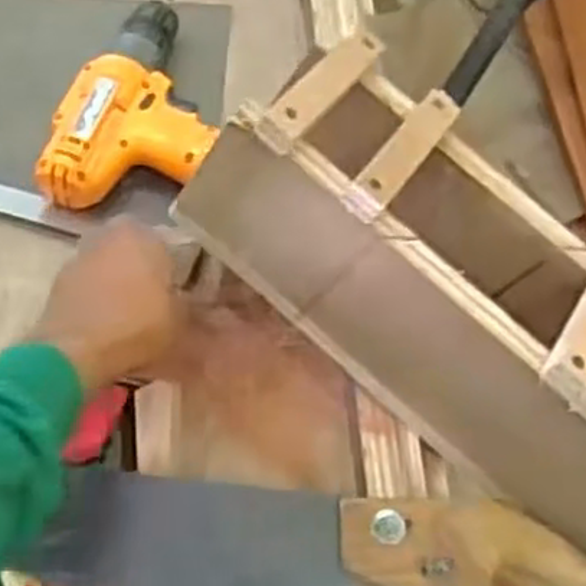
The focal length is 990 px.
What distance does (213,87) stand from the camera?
77.6 centimetres

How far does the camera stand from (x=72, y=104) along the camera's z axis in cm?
70.5

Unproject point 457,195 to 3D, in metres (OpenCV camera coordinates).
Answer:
(0.095, -0.057, 0.582)

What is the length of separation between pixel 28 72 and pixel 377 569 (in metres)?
0.472

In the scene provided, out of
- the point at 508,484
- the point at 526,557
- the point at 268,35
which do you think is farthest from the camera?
the point at 268,35

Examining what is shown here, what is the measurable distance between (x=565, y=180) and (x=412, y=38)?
0.826 feet

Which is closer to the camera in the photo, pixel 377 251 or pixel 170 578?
pixel 377 251

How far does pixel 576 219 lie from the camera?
3.693ft

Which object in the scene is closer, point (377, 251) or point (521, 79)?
point (377, 251)

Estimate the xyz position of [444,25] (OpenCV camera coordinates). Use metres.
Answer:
(0.191, -0.337, 1.246)

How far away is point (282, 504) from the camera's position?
0.595 metres

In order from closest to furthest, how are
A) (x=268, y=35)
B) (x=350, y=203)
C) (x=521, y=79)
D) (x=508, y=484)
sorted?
(x=350, y=203)
(x=508, y=484)
(x=268, y=35)
(x=521, y=79)

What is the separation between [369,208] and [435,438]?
176mm

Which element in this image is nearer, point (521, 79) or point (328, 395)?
point (328, 395)

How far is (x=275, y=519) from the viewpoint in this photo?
0.595 meters

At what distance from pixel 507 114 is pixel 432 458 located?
2.129ft

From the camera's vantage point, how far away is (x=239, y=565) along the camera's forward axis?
593 millimetres

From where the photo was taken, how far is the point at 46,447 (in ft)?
1.477

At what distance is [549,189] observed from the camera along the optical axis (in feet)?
3.733

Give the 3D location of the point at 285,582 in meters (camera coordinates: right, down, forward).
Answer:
(-0.005, 0.166, 0.589)

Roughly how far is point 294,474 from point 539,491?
154 mm

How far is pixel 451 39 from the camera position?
4.050 ft

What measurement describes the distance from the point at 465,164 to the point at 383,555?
0.226 metres
